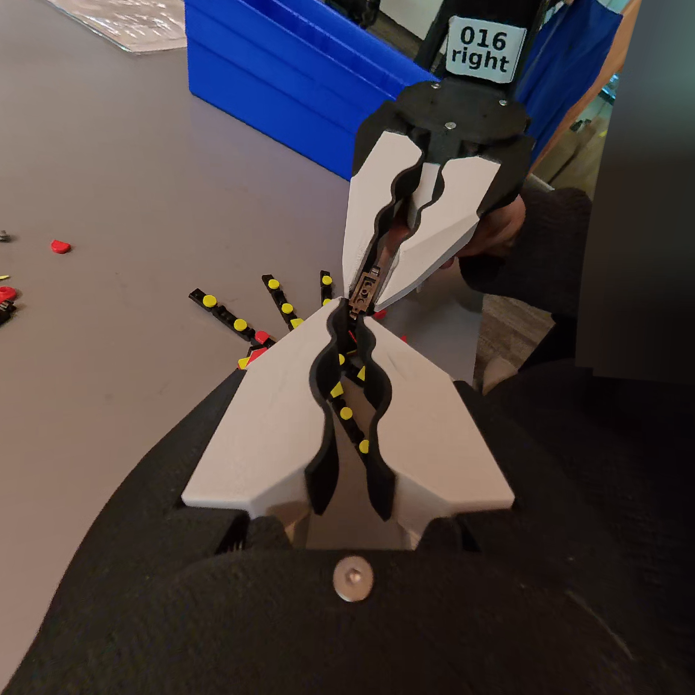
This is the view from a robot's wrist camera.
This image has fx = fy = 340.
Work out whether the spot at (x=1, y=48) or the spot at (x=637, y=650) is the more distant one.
spot at (x=1, y=48)
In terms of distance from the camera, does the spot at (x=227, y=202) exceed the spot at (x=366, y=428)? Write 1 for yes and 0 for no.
1
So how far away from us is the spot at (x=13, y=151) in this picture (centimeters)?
24.6
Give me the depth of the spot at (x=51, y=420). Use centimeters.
16.6
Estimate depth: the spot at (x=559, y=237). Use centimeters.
27.4
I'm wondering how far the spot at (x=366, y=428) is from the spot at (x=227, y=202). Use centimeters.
23.0
